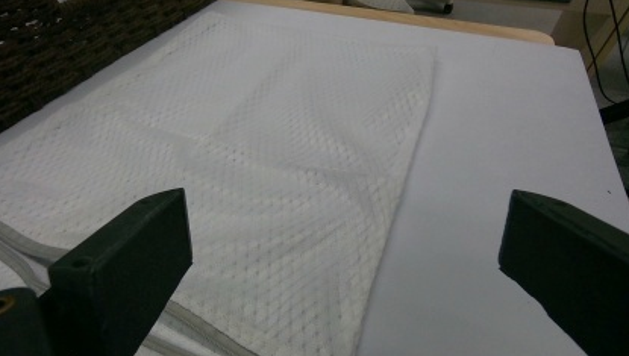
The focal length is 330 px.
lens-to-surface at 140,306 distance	0.07 metres.
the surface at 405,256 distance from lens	0.18 metres.
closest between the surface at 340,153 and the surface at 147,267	The surface at 147,267.
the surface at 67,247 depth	0.18 metres.
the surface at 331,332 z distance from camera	0.15 metres.
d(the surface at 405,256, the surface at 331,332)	0.06 metres.
